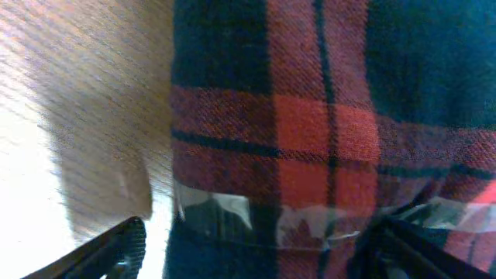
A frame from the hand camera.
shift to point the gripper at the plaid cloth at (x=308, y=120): 1.7 cm to the right, 4.7 cm up
